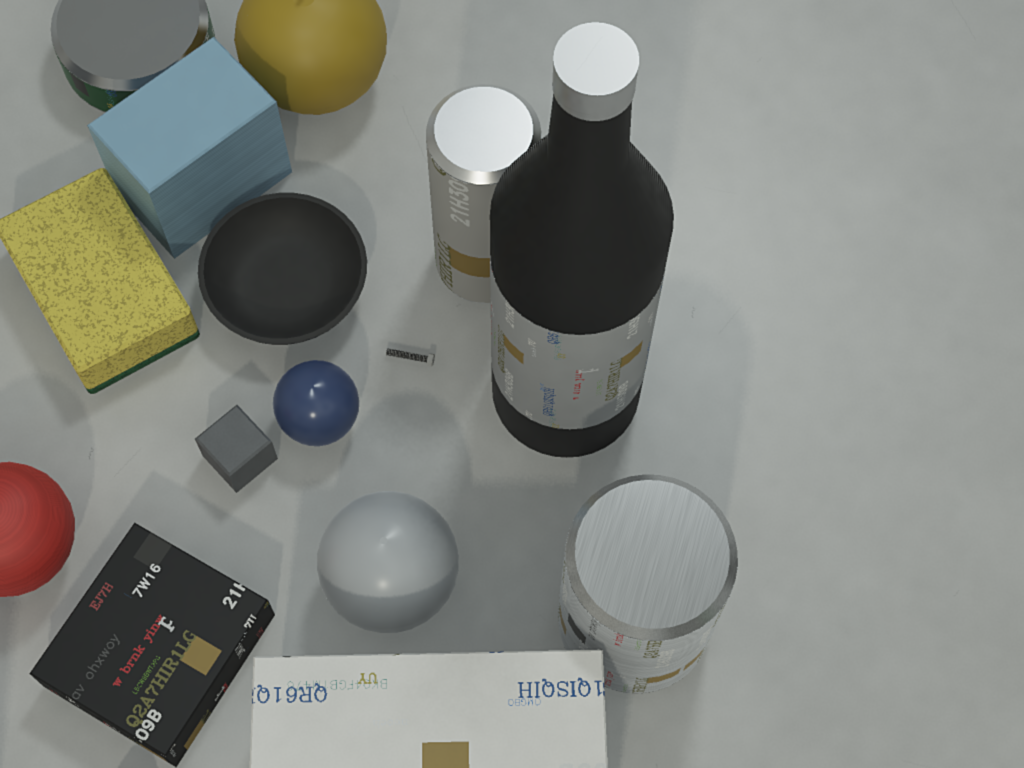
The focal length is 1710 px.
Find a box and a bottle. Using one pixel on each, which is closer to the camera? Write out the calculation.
Box: pixel (154, 644), depth ≈ 79.4 cm
Bottle: pixel (578, 258), depth ≈ 67.5 cm
Depths: 67.5 < 79.4
Answer: bottle
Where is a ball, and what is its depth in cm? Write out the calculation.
Pixel: (387, 562)
Opposite edges: (388, 491), (388, 632)
Span in pixels = 632 - 491 = 141 px
Real span ≈ 6.5 cm
Depth = focal length × real span / span in pixels = 1710 × 6.5 / 141 = 78.8 cm
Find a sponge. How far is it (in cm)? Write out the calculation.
Pixel: (98, 280)
Opposite edges: (50, 194), (146, 364)
Span in pixels = √((146 - 50)² + (364 - 194)²) = 195 px
Real span ≈ 10.2 cm
Depth = focal length × real span / span in pixels = 1710 × 10.2 / 195 = 89.4 cm
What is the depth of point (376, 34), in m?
0.895
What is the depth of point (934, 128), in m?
0.937
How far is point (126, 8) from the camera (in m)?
0.922
